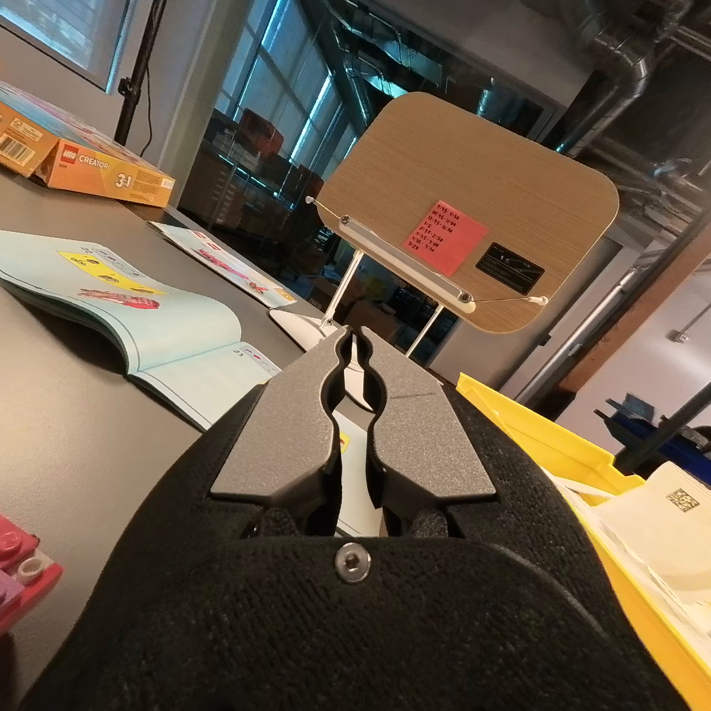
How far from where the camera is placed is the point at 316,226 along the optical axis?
12.747 ft

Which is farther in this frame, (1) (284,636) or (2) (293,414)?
(2) (293,414)

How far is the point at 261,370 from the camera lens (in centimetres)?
28.6

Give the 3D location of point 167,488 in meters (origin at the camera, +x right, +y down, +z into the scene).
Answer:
(-0.041, 0.029, 0.066)

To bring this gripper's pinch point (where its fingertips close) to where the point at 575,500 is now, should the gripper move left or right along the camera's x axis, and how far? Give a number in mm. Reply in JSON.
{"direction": "right", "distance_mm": 167}

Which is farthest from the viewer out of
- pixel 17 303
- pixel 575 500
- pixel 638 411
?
pixel 638 411

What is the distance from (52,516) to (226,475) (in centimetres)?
10.7

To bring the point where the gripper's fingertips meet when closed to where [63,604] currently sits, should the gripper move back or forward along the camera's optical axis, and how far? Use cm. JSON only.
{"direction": "back", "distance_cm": 5.4}

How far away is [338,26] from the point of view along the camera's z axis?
3356 millimetres

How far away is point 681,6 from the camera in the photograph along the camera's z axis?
1.665m

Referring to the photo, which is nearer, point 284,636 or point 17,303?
point 284,636

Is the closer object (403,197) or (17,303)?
(17,303)

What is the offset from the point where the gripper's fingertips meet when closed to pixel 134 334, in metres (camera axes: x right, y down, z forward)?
(-0.147, 0.000, 0.045)

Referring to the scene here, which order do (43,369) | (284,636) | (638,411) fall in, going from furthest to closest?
(638,411) > (43,369) > (284,636)

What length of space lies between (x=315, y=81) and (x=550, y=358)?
530.3 cm

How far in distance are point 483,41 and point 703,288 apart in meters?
3.938

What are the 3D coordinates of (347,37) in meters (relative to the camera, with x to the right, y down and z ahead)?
(-0.088, -3.669, 3.447)

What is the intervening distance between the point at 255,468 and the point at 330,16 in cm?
519.4

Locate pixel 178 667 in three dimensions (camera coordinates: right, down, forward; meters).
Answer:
(-0.024, 0.042, 0.040)

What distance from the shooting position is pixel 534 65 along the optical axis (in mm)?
2140

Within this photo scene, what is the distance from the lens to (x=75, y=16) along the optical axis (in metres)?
2.175

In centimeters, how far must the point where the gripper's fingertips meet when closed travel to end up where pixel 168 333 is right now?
15.8

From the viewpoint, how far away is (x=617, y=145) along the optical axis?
8.374ft

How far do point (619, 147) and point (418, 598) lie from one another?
3839 mm

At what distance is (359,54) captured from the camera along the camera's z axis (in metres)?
3.611

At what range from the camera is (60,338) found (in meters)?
0.190

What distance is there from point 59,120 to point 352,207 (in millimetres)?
417
